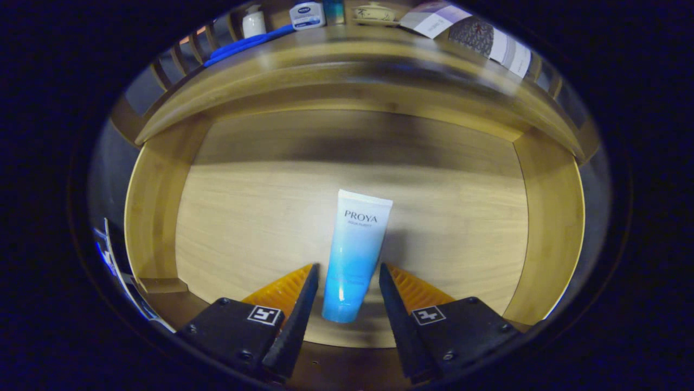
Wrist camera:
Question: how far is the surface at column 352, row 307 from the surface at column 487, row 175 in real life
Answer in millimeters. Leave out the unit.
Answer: 197

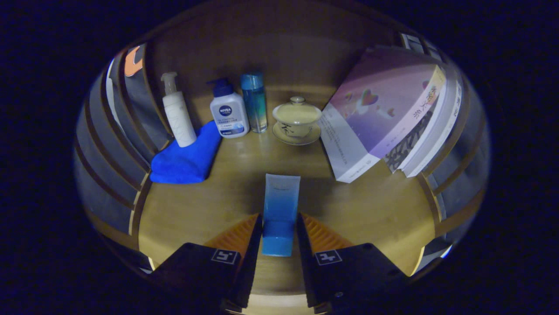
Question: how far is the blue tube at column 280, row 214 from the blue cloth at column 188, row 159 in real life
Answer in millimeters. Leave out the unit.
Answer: 182

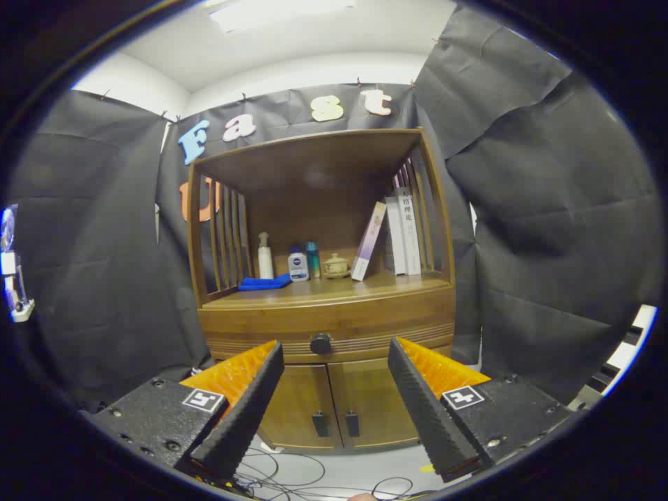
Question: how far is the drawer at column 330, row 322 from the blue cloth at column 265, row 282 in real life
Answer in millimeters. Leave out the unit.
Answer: 290

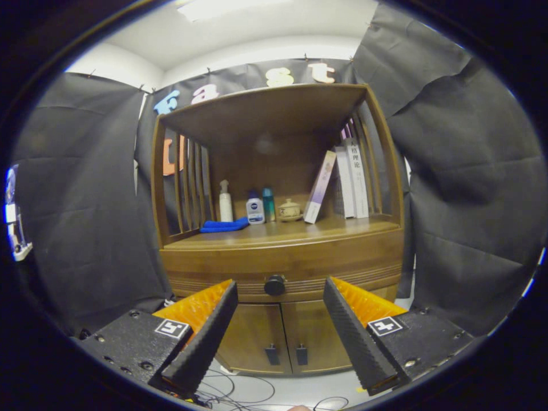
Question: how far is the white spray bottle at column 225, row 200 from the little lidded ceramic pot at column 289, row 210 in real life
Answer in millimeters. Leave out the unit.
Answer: 236

